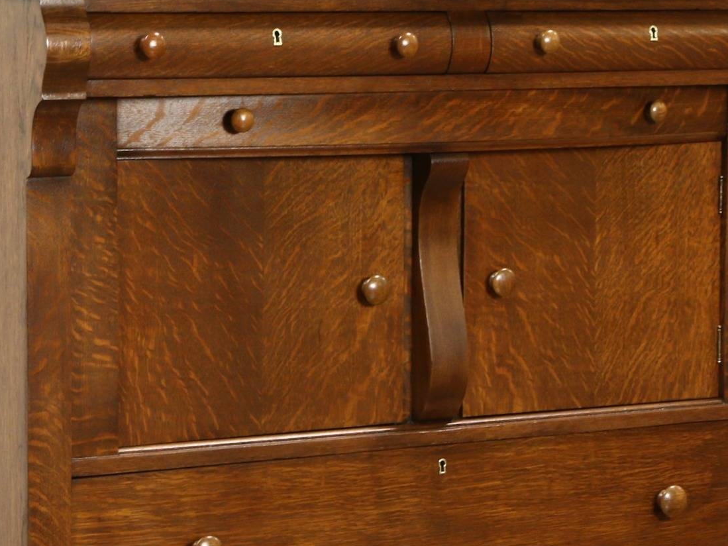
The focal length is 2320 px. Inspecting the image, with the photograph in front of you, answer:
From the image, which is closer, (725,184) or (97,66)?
(97,66)

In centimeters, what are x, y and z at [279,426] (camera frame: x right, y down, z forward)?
(-10, 18, 274)

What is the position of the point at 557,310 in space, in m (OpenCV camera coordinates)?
(0.24, 0.05, 2.91)

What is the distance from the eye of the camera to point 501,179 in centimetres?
285

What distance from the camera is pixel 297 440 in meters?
2.74

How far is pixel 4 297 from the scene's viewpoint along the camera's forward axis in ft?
8.52

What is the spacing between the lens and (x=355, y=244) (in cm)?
277

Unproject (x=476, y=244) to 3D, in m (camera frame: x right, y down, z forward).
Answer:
(0.14, -0.03, 2.84)

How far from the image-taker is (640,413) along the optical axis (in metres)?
2.98

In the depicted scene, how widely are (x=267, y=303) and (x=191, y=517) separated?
26 centimetres

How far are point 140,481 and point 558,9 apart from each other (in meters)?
0.77

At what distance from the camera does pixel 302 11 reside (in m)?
2.66

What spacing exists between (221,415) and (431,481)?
11.6 inches

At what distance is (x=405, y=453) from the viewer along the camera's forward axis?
2.81 m

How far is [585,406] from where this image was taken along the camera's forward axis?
2950 millimetres

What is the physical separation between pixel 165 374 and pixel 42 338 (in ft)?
0.54

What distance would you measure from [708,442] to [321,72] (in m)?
0.76

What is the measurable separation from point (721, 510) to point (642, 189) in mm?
444

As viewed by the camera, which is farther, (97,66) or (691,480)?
(691,480)

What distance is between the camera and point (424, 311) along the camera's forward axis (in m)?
2.80
